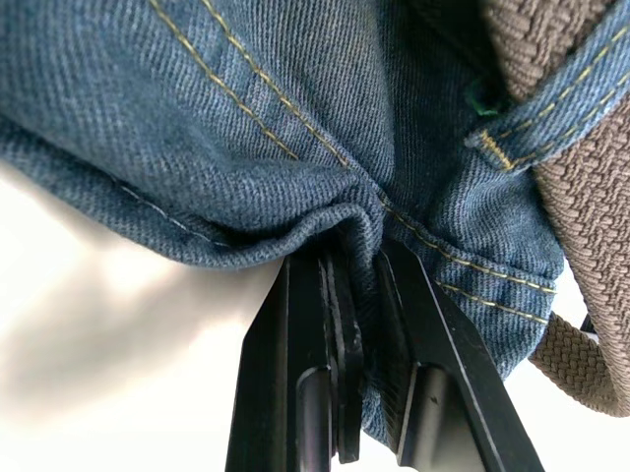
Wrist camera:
The picture puts the surface at x=30, y=313 at a depth of 7.3 centimeters.
The distance between the lens and the surface at x=505, y=226 is 8.6 centimeters.
Seen from the camera, of the surface at x=533, y=117 and the surface at x=178, y=366 the further one is the surface at x=178, y=366.
